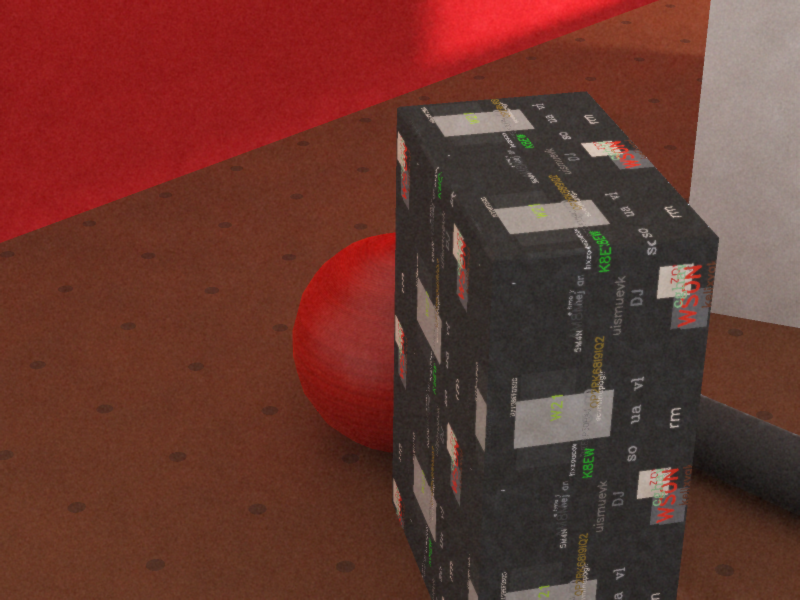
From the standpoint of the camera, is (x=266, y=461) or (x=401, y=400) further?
(x=266, y=461)

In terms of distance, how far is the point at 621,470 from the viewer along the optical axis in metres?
0.455

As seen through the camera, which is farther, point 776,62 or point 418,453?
point 776,62

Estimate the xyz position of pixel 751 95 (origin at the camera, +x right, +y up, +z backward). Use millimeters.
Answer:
(136, 79, -641)

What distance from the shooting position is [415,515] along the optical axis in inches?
21.05

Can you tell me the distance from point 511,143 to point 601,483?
0.328 feet

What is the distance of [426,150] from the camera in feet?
1.543

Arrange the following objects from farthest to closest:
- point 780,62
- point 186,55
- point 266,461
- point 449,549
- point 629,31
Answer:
1. point 629,31
2. point 186,55
3. point 780,62
4. point 266,461
5. point 449,549

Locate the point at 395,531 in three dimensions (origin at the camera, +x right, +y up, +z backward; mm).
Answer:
(-2, -78, -557)

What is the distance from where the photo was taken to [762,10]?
0.624 metres

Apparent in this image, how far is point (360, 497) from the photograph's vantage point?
0.573 metres

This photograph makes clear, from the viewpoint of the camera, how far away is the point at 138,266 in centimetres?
71.9

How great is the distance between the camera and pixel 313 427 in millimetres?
611

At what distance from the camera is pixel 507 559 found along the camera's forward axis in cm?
46.1

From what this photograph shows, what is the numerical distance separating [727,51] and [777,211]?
69 mm

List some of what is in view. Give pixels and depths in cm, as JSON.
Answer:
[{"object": "box", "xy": [543, 352], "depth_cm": 43.0}]

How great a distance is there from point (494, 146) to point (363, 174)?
33.6 cm

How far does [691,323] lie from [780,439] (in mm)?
142
